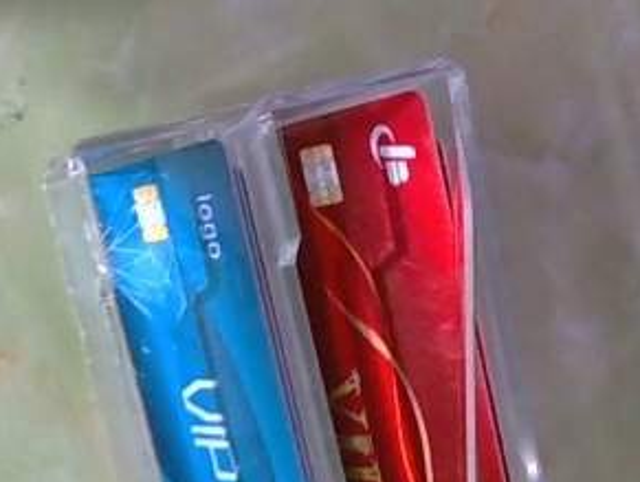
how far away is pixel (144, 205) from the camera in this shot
The distance from the camera to pixel (144, 205) is 0.170 meters.
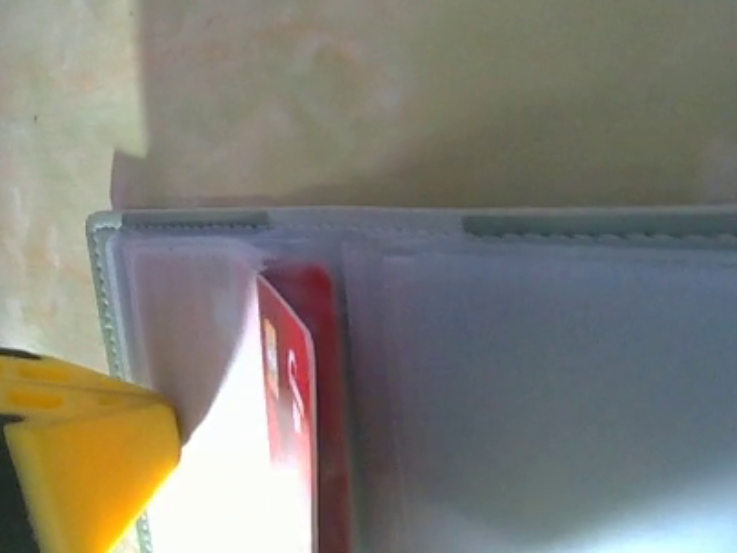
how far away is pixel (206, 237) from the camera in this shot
The distance from the camera to pixel (206, 237) is 0.136 meters.
